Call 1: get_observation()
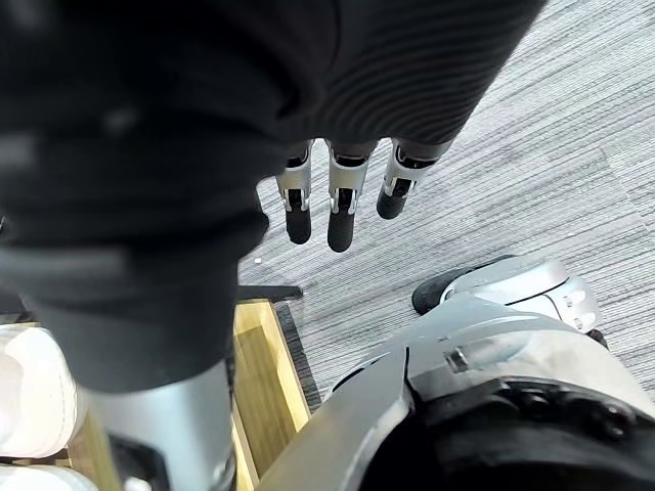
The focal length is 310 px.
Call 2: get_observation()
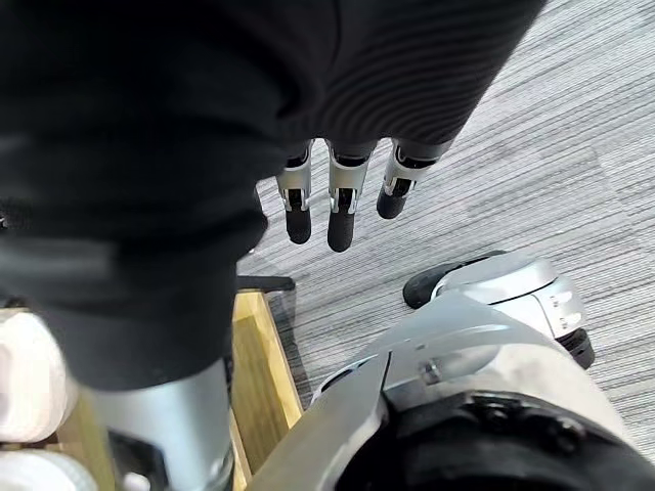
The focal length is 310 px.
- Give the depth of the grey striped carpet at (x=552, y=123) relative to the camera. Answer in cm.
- about 46.5 cm
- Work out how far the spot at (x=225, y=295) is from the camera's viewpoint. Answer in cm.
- about 6.2 cm
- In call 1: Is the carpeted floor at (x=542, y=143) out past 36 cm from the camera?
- yes
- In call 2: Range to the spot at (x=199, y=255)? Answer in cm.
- about 5.3 cm
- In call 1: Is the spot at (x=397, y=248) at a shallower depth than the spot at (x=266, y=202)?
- yes
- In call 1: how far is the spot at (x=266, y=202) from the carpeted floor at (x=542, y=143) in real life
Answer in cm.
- about 48.7 cm
